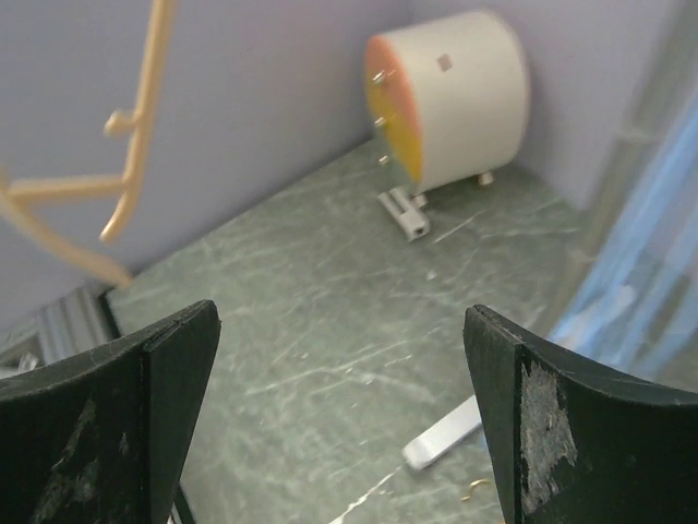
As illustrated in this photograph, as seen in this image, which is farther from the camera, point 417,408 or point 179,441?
point 417,408

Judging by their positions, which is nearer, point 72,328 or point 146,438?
point 146,438

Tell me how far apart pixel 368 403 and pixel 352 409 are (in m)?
0.021

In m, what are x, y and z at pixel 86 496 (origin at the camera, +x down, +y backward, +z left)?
(0.044, -0.078, 0.050)

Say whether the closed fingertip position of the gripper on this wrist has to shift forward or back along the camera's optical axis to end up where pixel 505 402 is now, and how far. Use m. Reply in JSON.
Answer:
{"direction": "back", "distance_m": 0.043}

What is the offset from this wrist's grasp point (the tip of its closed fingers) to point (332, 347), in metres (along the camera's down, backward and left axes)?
(0.108, -0.456, 0.032)

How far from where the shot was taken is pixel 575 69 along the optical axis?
578 mm

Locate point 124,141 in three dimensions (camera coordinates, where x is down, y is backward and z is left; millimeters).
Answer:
(-171, -619, 338)

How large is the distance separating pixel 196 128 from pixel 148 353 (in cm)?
64.8

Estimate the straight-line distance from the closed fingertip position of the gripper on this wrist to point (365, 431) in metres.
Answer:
0.430

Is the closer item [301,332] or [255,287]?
[301,332]

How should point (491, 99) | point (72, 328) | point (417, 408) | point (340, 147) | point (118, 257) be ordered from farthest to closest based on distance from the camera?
point (340, 147)
point (118, 257)
point (72, 328)
point (491, 99)
point (417, 408)

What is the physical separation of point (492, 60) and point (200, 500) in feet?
2.191

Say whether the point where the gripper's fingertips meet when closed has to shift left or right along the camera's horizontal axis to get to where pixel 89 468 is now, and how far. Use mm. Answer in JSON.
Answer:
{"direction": "left", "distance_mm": 46}

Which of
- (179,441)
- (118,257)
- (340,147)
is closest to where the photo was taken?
(179,441)

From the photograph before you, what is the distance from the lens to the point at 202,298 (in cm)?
69.2

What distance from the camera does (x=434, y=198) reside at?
0.750m

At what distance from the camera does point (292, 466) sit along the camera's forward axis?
518mm

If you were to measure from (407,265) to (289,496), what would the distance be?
0.355 meters

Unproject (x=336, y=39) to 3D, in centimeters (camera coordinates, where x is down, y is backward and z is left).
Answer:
(-36.9, -71.9, 3.5)

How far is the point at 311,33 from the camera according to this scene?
2.253 feet

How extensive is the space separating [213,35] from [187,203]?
276 millimetres

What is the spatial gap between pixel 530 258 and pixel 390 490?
385 millimetres

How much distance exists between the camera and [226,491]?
51.1 centimetres

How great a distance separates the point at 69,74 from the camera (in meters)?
0.531

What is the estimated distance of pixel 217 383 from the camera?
593 mm

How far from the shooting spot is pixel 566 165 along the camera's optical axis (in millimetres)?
680
